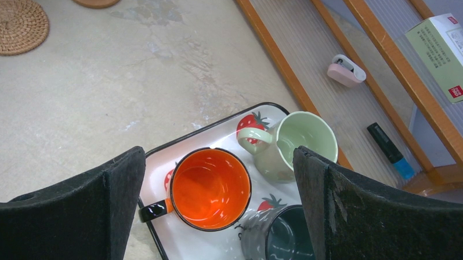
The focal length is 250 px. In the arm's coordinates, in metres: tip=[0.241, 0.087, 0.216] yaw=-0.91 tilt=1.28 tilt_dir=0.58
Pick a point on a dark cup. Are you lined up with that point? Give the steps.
Dark cup: pixel (275, 240)
Where the gripper would land if lowered vertically: (180, 190)
Error right in the image ~ 0.135 m
Error up in the image ~ -0.062 m
Image right, in the arm's axes = (cos(yaw), sin(yaw)) = (cos(-0.91), sin(-0.91)) = (0.614, -0.790)
Image up, in the arm's axes = (-sin(yaw), cos(yaw)) = (0.790, 0.614)
Move = error right * image right + error up * image up = 0.135 * (0.614, -0.790) + (-0.062) * (0.790, 0.614) = (0.034, -0.145) m
Target = tip + move = (0.241, 0.087) + (0.034, -0.145) = (0.275, -0.058) m
Length of the move = sqrt(0.034**2 + (-0.145)**2) = 0.149 m
Lined up (within 0.02 m)? 0.149 >= 0.02, so no
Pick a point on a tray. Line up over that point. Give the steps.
Tray: pixel (183, 242)
Where the gripper would land if lowered vertically: (180, 190)
Error right in the image ~ 0.008 m
Error up in the image ~ -0.063 m
Image right, in the arm's axes = (cos(yaw), sin(yaw)) = (cos(-0.91), sin(-0.91)) = (0.614, -0.790)
Image up, in the arm's axes = (-sin(yaw), cos(yaw)) = (0.790, 0.614)
Move = error right * image right + error up * image up = 0.008 * (0.614, -0.790) + (-0.063) * (0.790, 0.614) = (-0.045, -0.045) m
Target = tip + move = (0.241, 0.087) + (-0.045, -0.045) = (0.196, 0.042) m
Length of the move = sqrt((-0.045)**2 + (-0.045)**2) = 0.064 m
Lined up before the move (within 0.02 m)? 0.064 >= 0.02, so no
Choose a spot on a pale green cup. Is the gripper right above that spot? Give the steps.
Pale green cup: pixel (301, 130)
Where the gripper would land if lowered vertically: (180, 190)
Error right in the image ~ 0.158 m
Error up in the image ~ 0.083 m
Image right, in the arm's axes = (cos(yaw), sin(yaw)) = (cos(-0.91), sin(-0.91)) = (0.614, -0.790)
Image up, in the arm's axes = (-sin(yaw), cos(yaw)) = (0.790, 0.614)
Move = error right * image right + error up * image up = 0.158 * (0.614, -0.790) + 0.083 * (0.790, 0.614) = (0.163, -0.074) m
Target = tip + move = (0.241, 0.087) + (0.163, -0.074) = (0.404, 0.013) m
Length of the move = sqrt(0.163**2 + (-0.074)**2) = 0.179 m
Lined up (within 0.02 m)? 0.179 >= 0.02, so no
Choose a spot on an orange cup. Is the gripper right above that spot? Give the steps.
Orange cup: pixel (209, 190)
Where the gripper would land if lowered vertically: (180, 190)
Error right in the image ~ 0.038 m
Error up in the image ~ 0.002 m
Image right, in the arm's axes = (cos(yaw), sin(yaw)) = (cos(-0.91), sin(-0.91)) = (0.614, -0.790)
Image up, in the arm's axes = (-sin(yaw), cos(yaw)) = (0.790, 0.614)
Move = error right * image right + error up * image up = 0.038 * (0.614, -0.790) + 0.002 * (0.790, 0.614) = (0.025, -0.029) m
Target = tip + move = (0.241, 0.087) + (0.025, -0.029) = (0.266, 0.058) m
Length of the move = sqrt(0.025**2 + (-0.029)**2) = 0.038 m
Lined up (within 0.02 m)? 0.038 >= 0.02, so no
